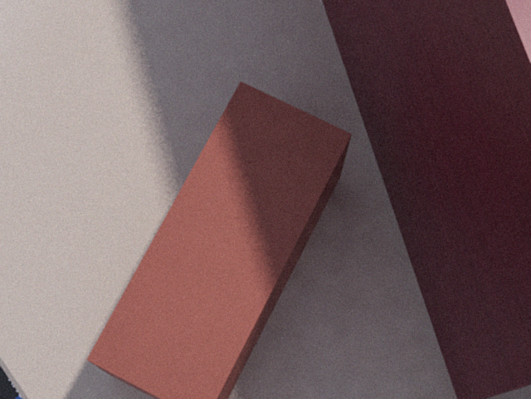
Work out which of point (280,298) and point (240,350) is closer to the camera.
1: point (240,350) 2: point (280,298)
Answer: 1
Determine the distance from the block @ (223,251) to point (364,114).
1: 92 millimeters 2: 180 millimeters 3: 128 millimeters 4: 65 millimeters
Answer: 1
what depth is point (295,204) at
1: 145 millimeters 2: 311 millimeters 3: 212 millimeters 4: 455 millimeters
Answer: 2
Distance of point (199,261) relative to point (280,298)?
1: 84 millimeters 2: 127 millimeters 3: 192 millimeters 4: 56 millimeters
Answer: 4
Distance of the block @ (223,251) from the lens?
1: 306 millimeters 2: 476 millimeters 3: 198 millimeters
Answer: 1
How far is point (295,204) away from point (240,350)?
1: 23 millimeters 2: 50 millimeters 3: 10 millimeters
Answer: 2
